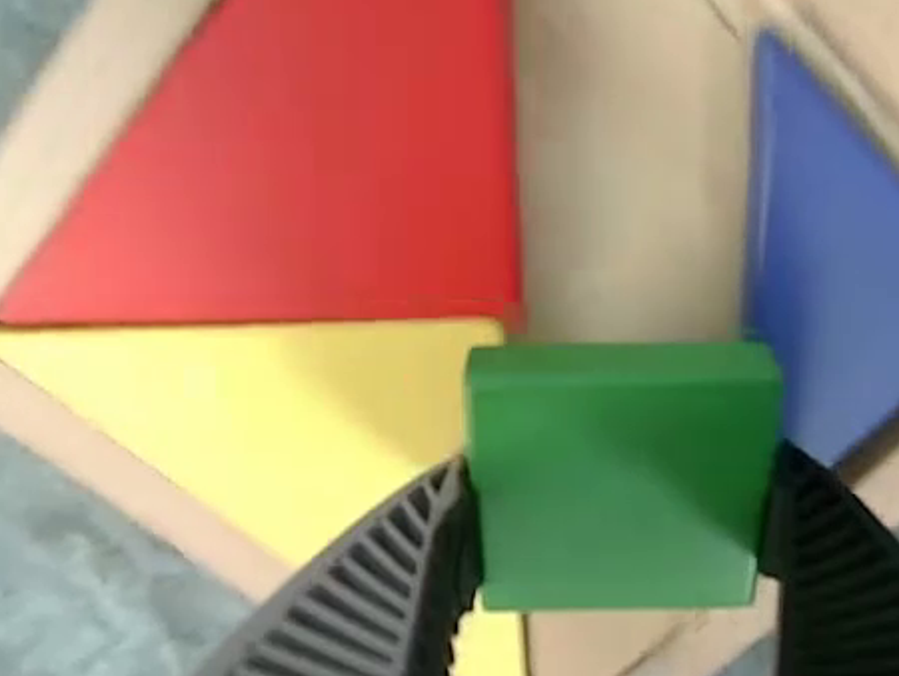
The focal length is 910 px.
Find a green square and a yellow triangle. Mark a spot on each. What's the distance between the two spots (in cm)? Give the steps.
Green square: at (620, 457), depth: about 12.4 cm
Yellow triangle: at (290, 427), depth: about 13.8 cm
Offset in the image plane: about 4.9 cm
Depth offset = 13.8 - 12.4 = 1.4 cm
Distance = sqrt(offset in the image plane^2 + depth offset^2) = sqrt(4.9^2 + 1.4^2) = 5.1 cm
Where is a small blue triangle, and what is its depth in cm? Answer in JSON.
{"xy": [868, 295], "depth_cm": 12.9}
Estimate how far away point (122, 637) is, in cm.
15.9
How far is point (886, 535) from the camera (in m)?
0.105
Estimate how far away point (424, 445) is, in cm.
14.0
